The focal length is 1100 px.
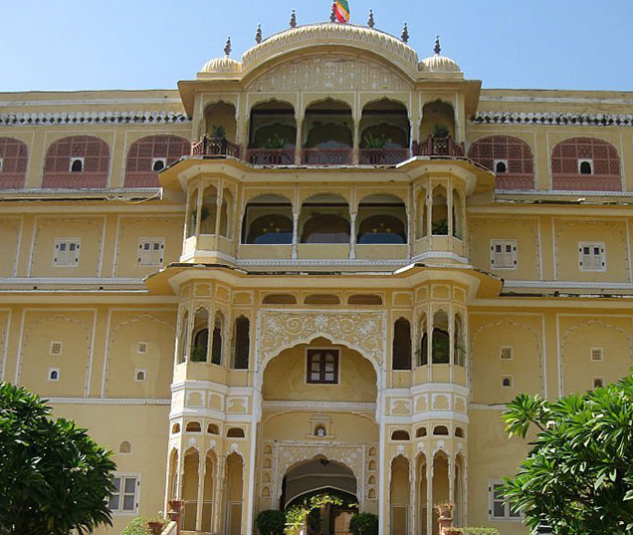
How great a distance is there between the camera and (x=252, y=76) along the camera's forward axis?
99.6ft

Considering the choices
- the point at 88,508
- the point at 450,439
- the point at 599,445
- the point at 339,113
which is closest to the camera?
the point at 599,445

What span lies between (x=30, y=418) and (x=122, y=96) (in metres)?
16.2

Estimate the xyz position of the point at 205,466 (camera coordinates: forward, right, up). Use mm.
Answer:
(27046, -2736, -4908)

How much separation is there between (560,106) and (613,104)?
5.00 ft

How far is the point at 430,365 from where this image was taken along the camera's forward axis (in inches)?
1061

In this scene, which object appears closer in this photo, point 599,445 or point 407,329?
point 599,445

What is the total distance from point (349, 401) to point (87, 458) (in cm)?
1085

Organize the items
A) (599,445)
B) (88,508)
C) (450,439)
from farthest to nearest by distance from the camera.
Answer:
1. (450,439)
2. (88,508)
3. (599,445)

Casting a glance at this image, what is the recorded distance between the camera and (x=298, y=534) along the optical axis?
1076 inches

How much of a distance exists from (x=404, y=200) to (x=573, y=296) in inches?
201

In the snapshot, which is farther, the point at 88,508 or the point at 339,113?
the point at 339,113

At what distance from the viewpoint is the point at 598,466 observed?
51.3 feet

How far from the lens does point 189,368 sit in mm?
27237

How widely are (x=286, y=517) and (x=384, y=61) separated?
492 inches

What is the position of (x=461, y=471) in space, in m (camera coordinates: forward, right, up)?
(26.59, 3.51, -4.94)

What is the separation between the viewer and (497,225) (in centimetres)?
3031

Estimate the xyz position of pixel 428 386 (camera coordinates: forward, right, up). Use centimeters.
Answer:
(2680, 273, -289)

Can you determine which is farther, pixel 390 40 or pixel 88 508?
pixel 390 40

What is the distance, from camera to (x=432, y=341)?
27255 mm

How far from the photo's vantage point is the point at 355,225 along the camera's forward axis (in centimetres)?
2930

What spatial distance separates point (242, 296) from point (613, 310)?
9.81 metres

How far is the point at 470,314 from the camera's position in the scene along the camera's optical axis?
2920 centimetres
